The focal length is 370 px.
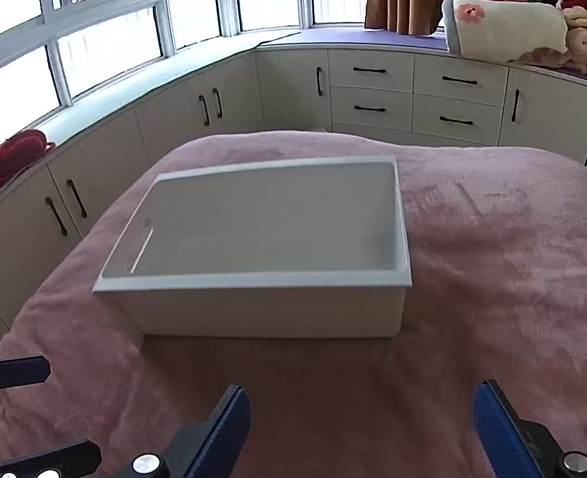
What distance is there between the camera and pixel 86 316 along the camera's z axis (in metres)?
0.421

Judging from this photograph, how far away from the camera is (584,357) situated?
0.217 metres

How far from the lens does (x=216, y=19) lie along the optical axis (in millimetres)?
2095

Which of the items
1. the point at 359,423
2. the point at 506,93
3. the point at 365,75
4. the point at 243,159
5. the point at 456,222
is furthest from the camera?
the point at 365,75

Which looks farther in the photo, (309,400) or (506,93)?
(506,93)

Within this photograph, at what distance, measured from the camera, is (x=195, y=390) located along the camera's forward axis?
32.5cm

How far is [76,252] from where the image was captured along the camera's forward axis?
1.775ft

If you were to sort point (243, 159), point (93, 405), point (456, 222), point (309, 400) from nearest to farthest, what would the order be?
point (309, 400) < point (93, 405) < point (456, 222) < point (243, 159)

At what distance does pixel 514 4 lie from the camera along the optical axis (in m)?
0.950

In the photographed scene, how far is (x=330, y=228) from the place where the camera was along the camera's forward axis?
45.1 cm

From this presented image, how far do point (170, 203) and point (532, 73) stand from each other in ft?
4.127

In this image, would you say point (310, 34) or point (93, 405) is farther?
point (310, 34)

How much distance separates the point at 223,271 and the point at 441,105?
1.207 metres

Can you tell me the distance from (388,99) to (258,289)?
4.343 feet

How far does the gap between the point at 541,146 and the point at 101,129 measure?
1.525 meters

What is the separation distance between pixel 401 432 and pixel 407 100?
1.358m

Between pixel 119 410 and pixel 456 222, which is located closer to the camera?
pixel 119 410

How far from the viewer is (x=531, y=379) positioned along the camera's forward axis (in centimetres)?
22.7

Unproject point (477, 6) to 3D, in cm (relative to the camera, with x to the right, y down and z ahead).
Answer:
(58.5, -84.8, 101.2)

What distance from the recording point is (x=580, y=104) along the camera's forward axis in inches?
38.83

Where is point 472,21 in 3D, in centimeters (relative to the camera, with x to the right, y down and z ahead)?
(56.3, -78.0, 102.5)

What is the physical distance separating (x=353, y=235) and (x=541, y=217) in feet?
0.737

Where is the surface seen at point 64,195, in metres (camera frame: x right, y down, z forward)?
(-0.670, -0.146, 0.932)
